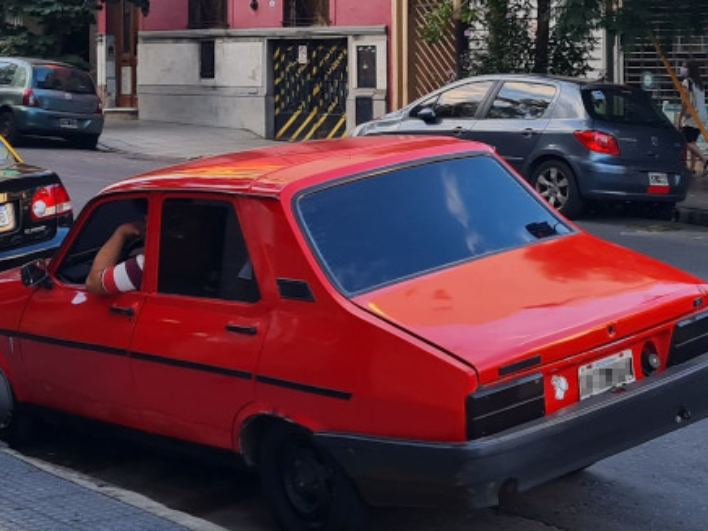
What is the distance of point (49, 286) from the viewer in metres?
7.25

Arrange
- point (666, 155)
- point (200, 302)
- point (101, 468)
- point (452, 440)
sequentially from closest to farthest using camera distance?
point (452, 440) → point (200, 302) → point (101, 468) → point (666, 155)

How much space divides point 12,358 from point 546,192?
9.93m

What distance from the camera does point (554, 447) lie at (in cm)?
556

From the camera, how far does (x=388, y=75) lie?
2834cm

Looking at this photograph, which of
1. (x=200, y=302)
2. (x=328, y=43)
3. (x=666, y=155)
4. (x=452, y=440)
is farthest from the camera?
(x=328, y=43)

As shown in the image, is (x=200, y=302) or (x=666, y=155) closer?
(x=200, y=302)

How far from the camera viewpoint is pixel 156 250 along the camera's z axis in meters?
6.65

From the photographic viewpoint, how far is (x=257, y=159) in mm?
6819

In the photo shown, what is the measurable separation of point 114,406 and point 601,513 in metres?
2.17

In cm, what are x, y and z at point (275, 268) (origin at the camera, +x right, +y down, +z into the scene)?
(-31, 1, 604)

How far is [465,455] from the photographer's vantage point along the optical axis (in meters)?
5.34

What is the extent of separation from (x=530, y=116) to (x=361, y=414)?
1129 centimetres

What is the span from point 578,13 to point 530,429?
1256 centimetres

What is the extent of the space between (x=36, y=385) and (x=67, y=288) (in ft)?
1.73

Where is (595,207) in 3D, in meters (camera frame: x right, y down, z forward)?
(2.73, -0.67, 17.61)

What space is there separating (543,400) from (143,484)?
2.44 meters

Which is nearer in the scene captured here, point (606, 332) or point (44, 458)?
point (606, 332)

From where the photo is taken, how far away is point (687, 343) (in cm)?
624

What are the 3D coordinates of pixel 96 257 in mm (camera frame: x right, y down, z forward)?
(-1175, -36, 6962)

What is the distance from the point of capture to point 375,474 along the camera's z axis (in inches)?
220

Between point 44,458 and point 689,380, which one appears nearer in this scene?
point 689,380

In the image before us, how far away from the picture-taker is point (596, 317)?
5.85 meters
